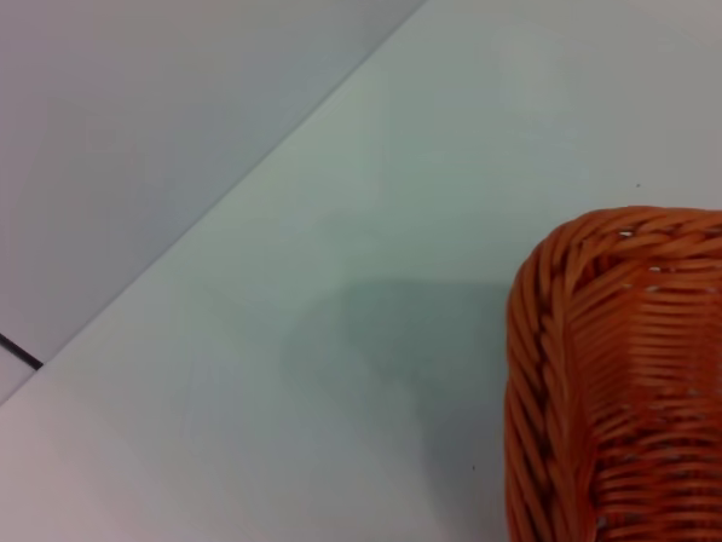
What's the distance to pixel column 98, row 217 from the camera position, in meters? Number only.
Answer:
0.297
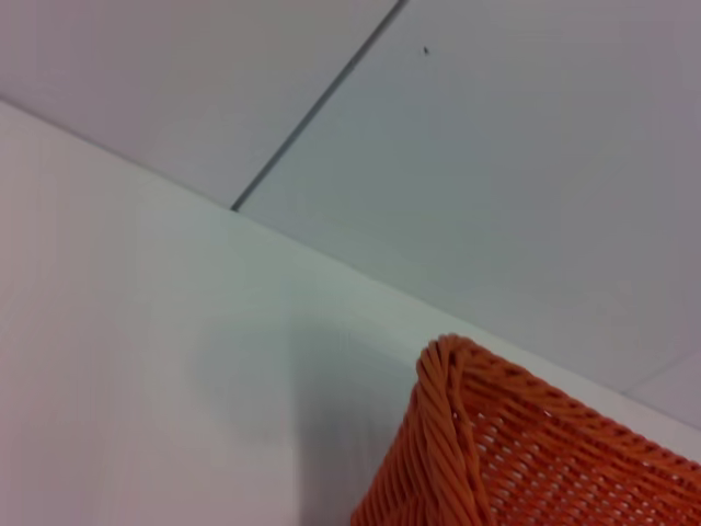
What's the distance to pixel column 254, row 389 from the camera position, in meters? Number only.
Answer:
0.302
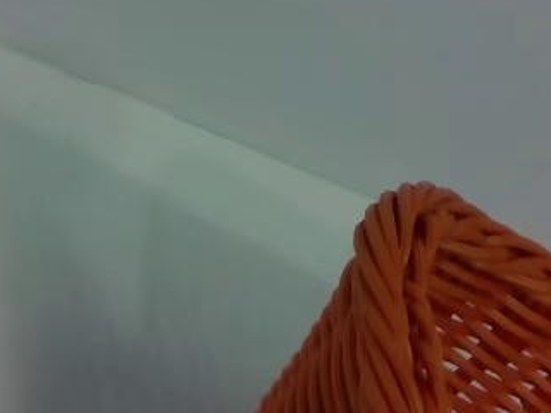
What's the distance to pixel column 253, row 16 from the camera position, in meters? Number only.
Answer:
0.406
